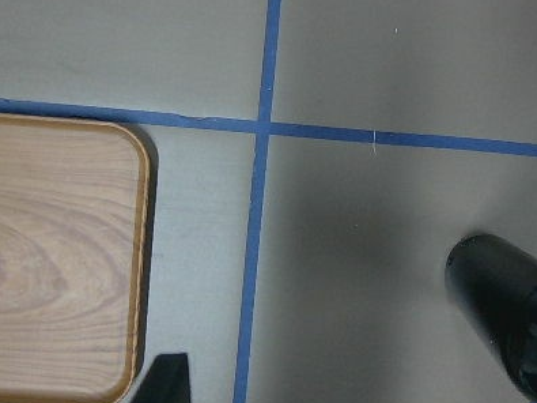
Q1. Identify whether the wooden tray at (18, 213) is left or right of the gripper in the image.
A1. left

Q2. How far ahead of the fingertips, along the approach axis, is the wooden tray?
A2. 32cm

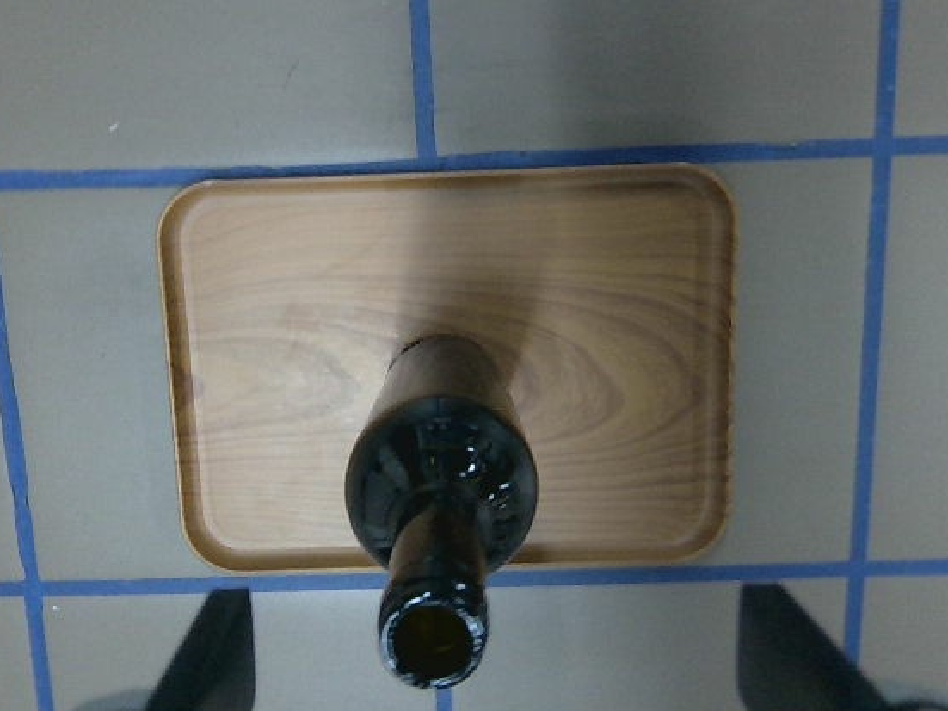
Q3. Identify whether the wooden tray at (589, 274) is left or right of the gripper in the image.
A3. right

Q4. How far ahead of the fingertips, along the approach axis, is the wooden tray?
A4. 28cm

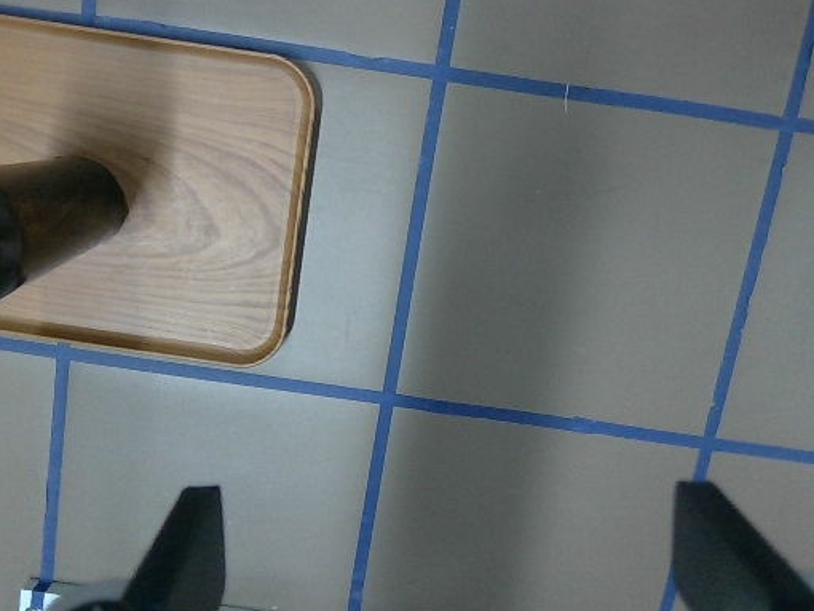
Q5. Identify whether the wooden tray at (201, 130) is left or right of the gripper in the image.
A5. left

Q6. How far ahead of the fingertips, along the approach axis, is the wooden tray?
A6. 36cm

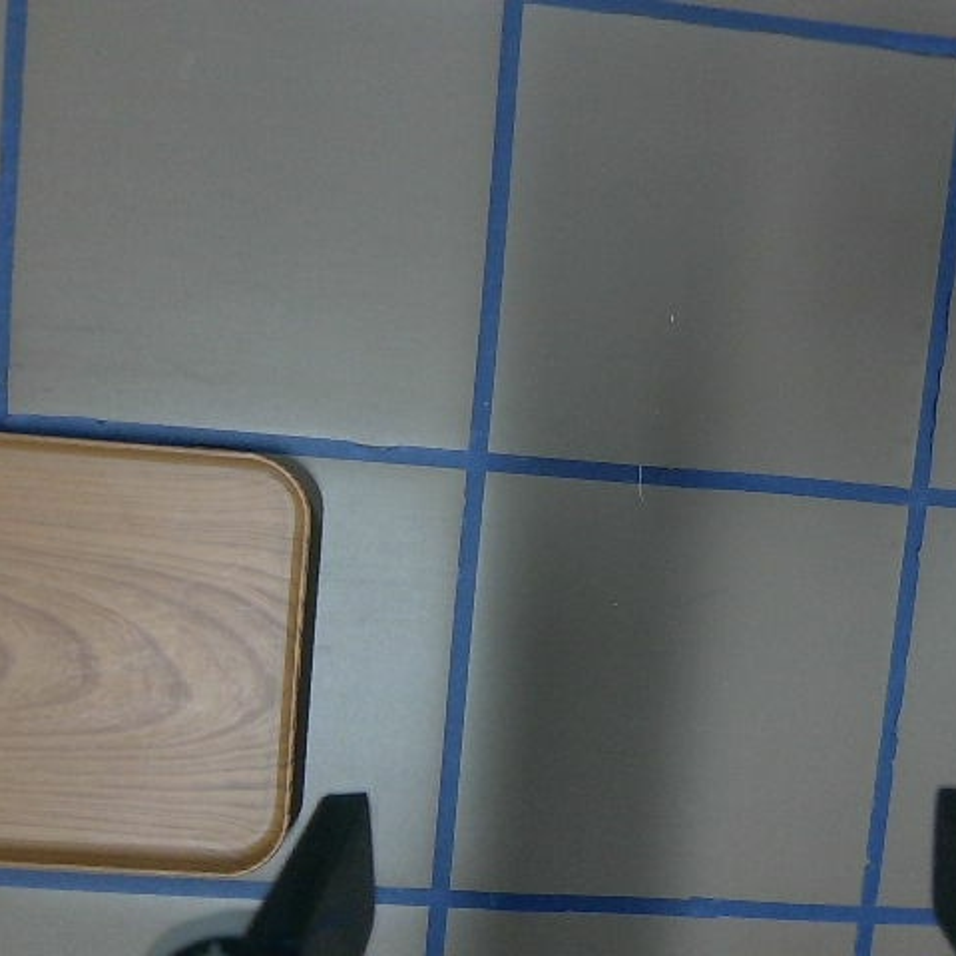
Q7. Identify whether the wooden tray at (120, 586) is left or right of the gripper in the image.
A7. left

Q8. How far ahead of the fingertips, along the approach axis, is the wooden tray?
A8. 31cm

